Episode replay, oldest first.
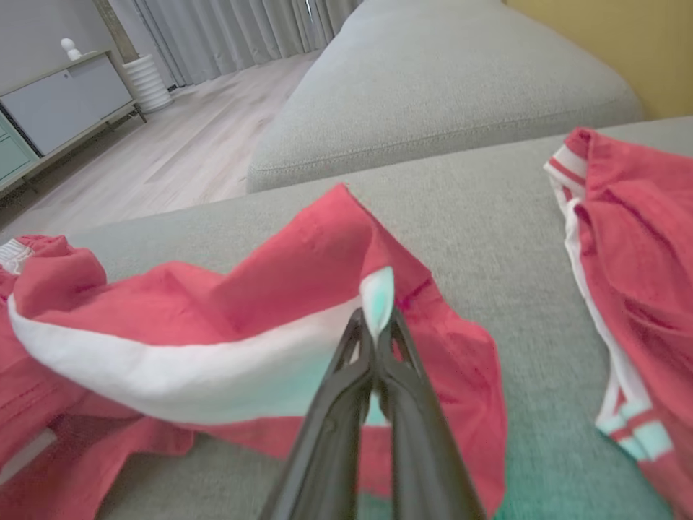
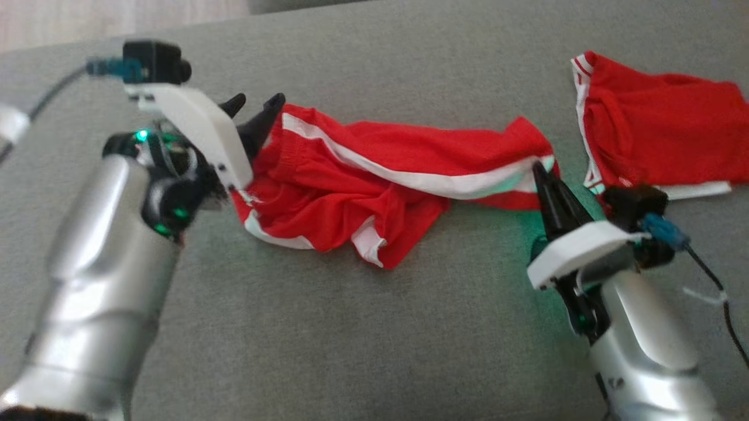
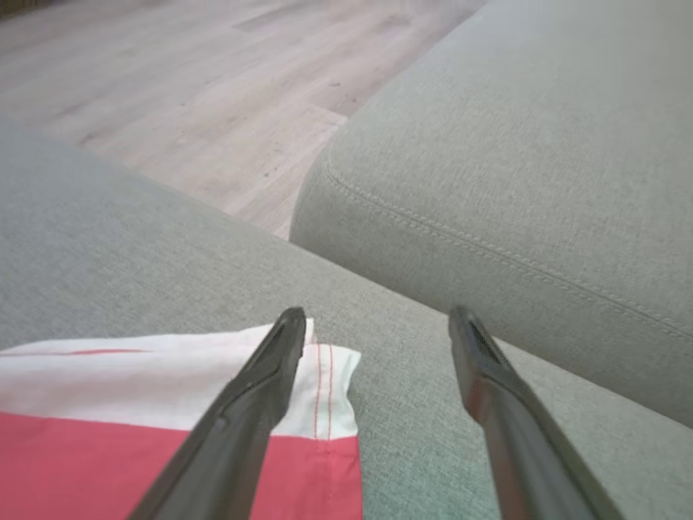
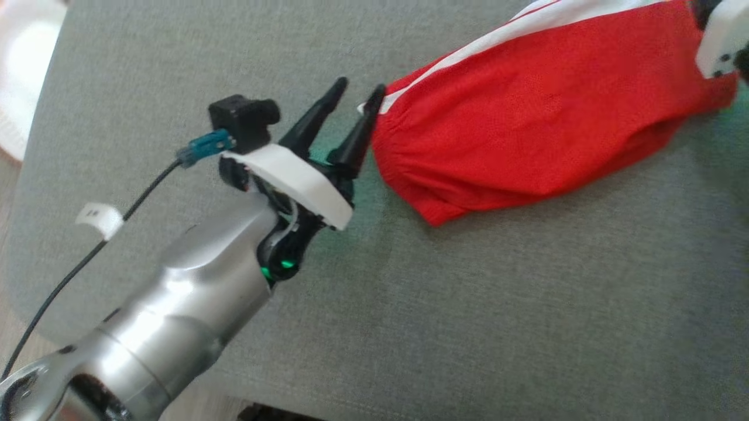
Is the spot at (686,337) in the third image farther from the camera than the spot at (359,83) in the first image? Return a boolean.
False
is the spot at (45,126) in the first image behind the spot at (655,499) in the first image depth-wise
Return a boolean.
True
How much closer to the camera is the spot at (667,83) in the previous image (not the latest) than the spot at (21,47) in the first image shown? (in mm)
1891 millimetres.
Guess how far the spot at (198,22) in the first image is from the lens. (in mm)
Approximately 3273 millimetres.
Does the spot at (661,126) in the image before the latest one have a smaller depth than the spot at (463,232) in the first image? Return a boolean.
False
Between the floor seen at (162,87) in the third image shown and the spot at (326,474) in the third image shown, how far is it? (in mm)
Approximately 1274 millimetres.
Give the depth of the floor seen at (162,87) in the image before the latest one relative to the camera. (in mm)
Approximately 1119 millimetres.
